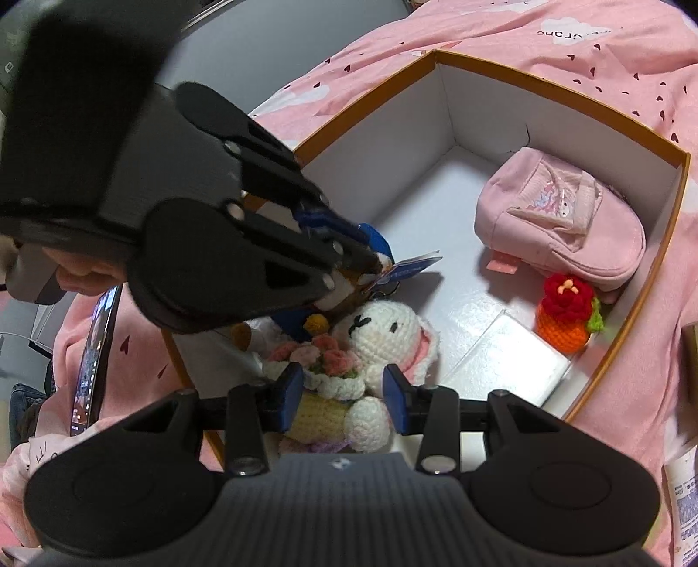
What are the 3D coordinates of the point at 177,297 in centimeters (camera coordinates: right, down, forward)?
(-4.9, 0.1, 8.8)

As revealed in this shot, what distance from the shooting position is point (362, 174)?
10.12 inches

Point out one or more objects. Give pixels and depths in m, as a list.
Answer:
- rabbit [384, 332]: 0.196 m
- box [563, 94]: 0.151 m
- fox plush [349, 284]: 0.201 m

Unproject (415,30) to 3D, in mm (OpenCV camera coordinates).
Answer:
(147, -533, 490)

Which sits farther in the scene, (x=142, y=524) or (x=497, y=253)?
(x=497, y=253)

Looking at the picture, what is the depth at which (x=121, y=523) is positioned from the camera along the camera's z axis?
0.108 feet

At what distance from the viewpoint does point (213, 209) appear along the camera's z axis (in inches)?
4.33

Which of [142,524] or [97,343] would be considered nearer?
[142,524]

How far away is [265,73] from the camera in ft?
3.962

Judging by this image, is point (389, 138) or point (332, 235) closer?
point (332, 235)

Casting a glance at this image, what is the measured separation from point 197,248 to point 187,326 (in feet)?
0.084

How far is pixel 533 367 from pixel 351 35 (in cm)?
189.4

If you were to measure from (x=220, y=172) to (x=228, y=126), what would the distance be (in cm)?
3.5

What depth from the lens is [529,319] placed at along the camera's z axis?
0.675 ft

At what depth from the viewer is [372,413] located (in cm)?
17.1

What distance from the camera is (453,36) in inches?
16.88

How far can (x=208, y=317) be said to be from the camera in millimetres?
96

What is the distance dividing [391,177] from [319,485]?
274 millimetres
